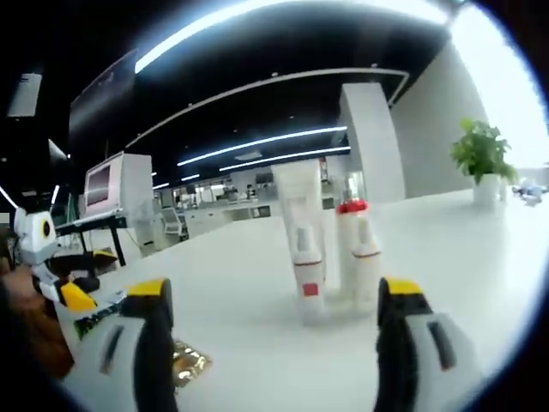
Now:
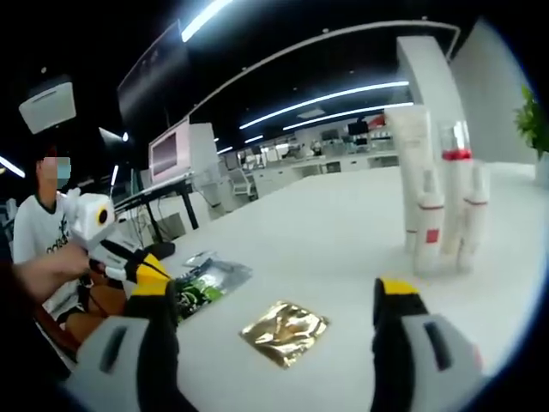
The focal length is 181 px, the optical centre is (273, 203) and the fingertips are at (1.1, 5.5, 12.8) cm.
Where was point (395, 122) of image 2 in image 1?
[281, 179]
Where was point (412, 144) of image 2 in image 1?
[296, 201]
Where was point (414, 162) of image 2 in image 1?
[297, 219]
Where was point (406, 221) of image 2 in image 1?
[295, 274]
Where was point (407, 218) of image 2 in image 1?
[294, 271]
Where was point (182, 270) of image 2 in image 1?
[104, 305]
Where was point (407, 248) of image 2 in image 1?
[298, 299]
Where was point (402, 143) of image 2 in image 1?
[286, 200]
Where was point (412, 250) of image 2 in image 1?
[298, 301]
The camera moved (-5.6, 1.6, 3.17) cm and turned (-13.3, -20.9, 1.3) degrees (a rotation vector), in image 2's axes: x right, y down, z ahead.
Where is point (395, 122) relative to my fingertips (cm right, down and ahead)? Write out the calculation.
Match in image 1: (281, 179)
Lens distortion: too large to triangulate
Depth by eye ≈ 15.6 cm
Right of the camera ≈ 14.0 cm
Down from the camera ≈ -9.3 cm
Offset = (right, down, depth) − fingertips = (14.0, -9.3, 15.6) − (1.1, 5.5, 12.8) = (12.9, -14.8, 2.8) cm
Would the fingertips close on that exact spot? no
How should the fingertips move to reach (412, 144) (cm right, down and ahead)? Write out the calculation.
Match in image 1: (296, 201)
Lens distortion: too large to triangulate
Depth by eye ≈ 15.1 cm
Right of the camera ≈ 15.6 cm
Down from the camera ≈ -6.7 cm
Offset = (right, down, depth) − fingertips = (15.6, -6.7, 15.1) − (1.1, 5.5, 12.8) = (14.5, -12.2, 2.3) cm
Would the fingertips close on that exact spot? no
